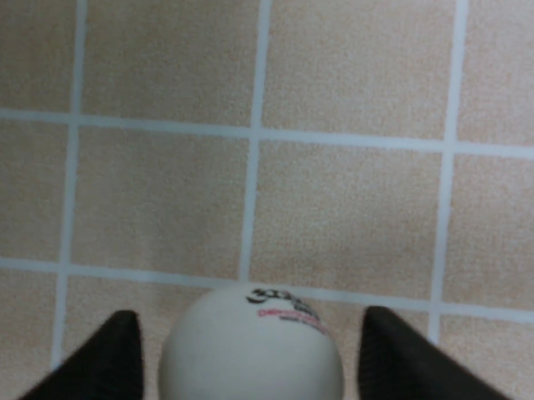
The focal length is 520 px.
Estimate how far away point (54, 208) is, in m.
0.14
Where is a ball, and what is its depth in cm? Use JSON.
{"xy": [250, 352], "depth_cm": 9.8}
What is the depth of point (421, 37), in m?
0.13
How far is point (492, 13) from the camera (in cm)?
12.9
